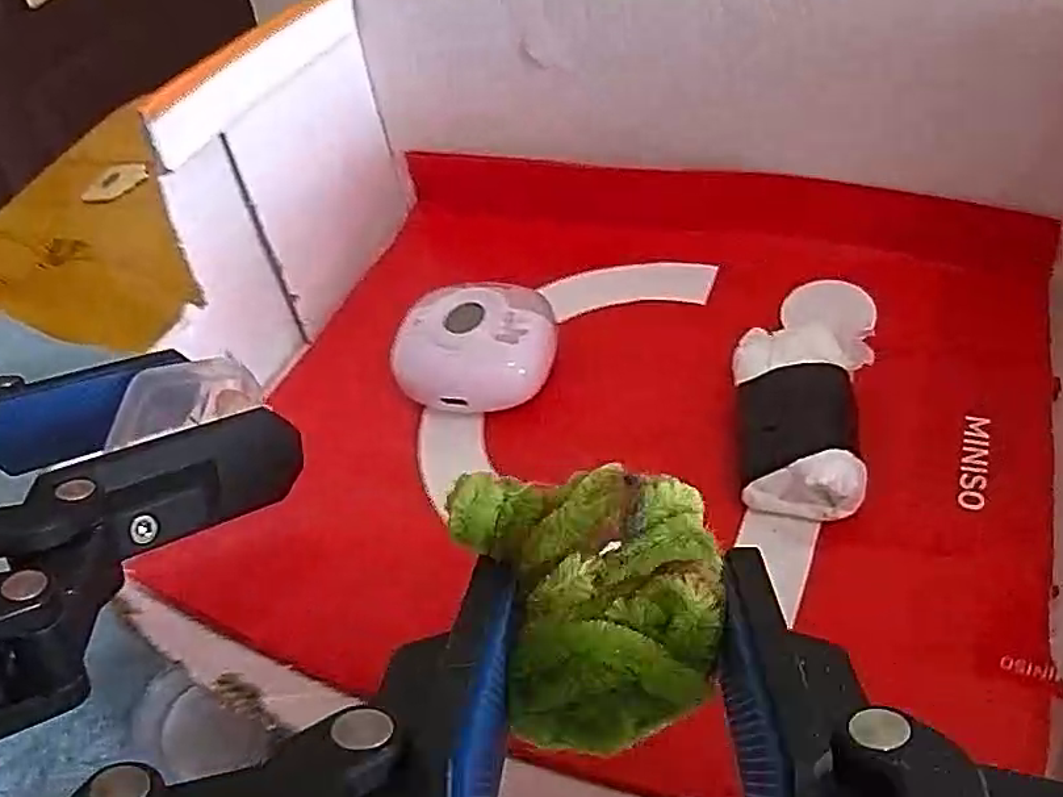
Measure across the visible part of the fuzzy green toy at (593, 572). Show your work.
Real size ≈ 3.7 cm
Edges: (565, 483), (646, 735)
Apparent size = √((646 - 565)² + (735 - 483)²) = 265 px
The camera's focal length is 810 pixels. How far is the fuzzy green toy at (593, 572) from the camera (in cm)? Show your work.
Distance = focal length × real size / apparent size = 810 × 3.7 / 265 = 11.3 cm
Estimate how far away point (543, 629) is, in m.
0.10
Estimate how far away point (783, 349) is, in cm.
23.1
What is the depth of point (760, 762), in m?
0.08
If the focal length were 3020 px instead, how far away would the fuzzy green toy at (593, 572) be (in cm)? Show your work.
Distance = focal length × real size / apparent size = 3020 × 3.7 / 265 = 42.2 cm
